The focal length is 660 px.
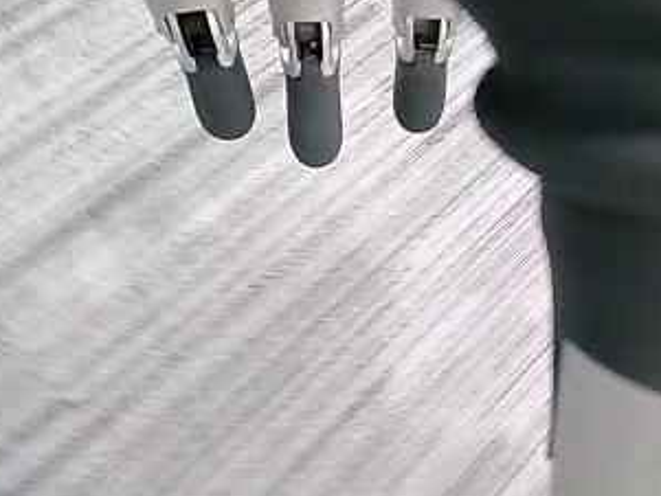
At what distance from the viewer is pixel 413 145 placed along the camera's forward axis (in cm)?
59.6

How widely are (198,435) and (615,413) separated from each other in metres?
0.442

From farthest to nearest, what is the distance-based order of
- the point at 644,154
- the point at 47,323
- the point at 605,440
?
the point at 47,323 → the point at 605,440 → the point at 644,154

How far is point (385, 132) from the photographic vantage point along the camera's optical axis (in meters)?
0.587

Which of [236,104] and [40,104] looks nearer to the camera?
[236,104]

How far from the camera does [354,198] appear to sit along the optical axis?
57.0cm

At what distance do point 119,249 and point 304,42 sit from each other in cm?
37.3

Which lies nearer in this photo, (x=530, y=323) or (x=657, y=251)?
(x=657, y=251)

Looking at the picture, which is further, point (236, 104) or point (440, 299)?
point (440, 299)

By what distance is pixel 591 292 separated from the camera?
9.7 centimetres

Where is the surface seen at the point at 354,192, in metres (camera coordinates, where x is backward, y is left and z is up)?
(-0.571, -0.021, 0.049)

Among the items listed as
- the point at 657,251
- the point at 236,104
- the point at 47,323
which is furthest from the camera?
the point at 47,323

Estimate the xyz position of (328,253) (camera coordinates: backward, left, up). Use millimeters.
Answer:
(-556, 2, -4)

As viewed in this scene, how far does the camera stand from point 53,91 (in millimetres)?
499

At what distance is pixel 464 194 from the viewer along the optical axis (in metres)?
0.608

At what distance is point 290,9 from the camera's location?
16.8 centimetres

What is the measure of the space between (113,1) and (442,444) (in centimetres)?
45.5

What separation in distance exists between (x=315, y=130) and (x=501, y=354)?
1.503ft

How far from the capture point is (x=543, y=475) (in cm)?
60.4

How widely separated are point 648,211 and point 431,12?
80 mm

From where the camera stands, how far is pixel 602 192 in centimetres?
6.4

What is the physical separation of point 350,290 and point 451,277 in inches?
3.88

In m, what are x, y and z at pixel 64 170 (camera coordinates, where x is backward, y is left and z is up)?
(-0.496, 0.199, 0.058)
